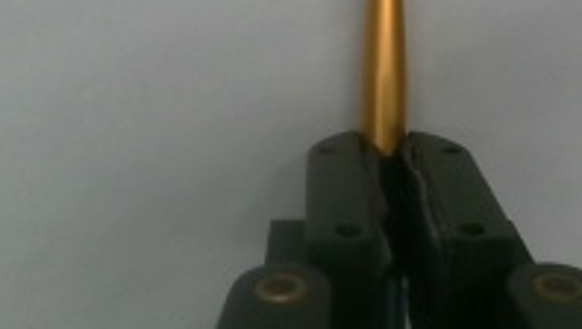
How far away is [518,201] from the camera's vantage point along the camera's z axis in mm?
111

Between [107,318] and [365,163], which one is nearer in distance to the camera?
[365,163]

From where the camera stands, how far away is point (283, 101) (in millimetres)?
105

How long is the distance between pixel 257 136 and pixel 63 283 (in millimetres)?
40

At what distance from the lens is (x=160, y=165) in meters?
0.105

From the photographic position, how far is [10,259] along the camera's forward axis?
10.6 centimetres

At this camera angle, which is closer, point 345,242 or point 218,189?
point 345,242

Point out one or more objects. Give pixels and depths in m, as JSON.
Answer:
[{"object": "thin brush", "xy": [383, 27], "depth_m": 0.102}]

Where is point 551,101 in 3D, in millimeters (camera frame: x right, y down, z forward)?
(46, -11, 109)

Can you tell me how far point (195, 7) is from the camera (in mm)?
103

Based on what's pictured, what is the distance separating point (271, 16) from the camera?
0.340 ft

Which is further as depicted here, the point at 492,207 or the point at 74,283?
the point at 74,283

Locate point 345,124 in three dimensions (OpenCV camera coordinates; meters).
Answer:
(0.009, -0.006, 0.104)

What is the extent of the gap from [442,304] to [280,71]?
0.048 meters

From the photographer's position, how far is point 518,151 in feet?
0.360

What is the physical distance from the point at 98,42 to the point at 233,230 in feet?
0.122

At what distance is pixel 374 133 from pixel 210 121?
0.027 metres

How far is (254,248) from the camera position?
108mm
